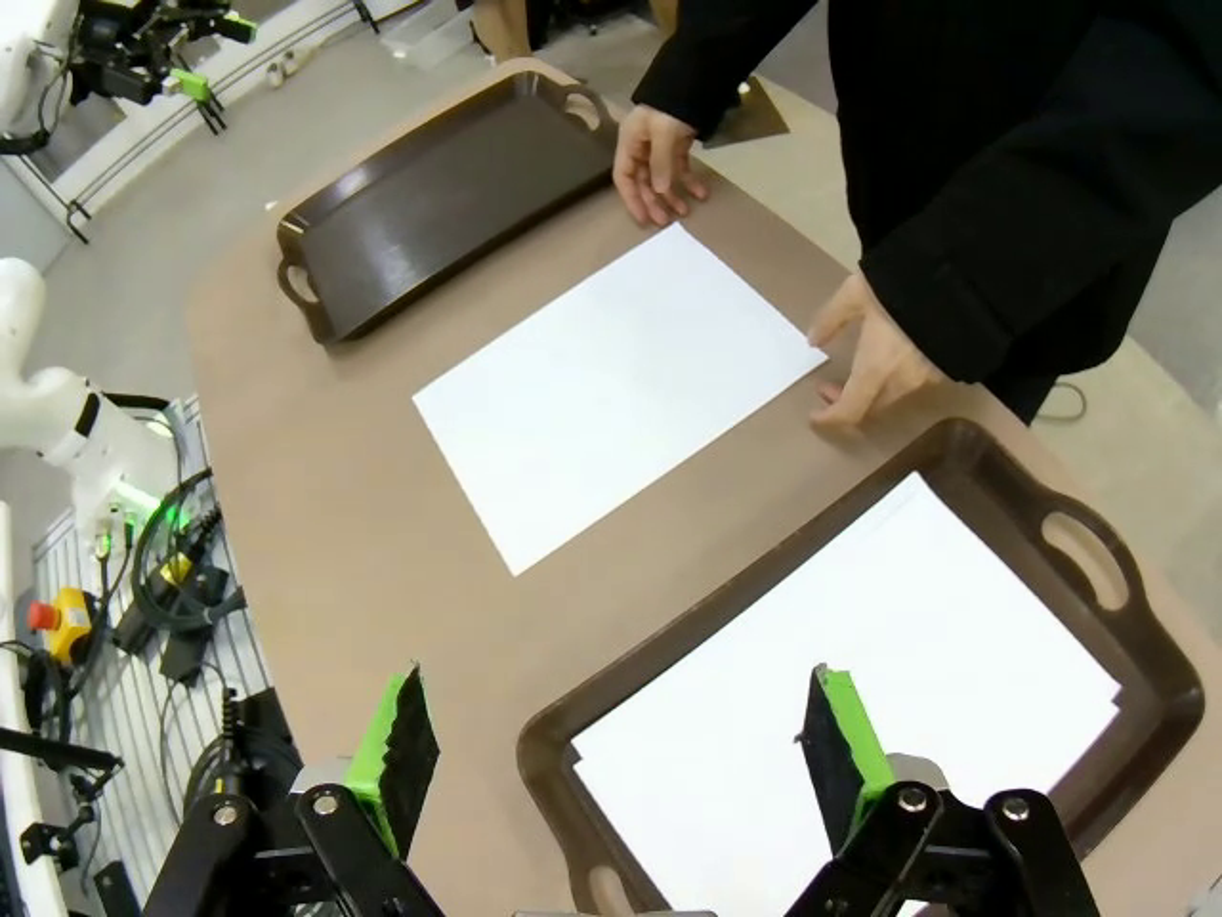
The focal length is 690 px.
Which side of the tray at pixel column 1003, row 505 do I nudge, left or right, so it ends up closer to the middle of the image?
right
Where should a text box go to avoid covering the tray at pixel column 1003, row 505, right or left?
left
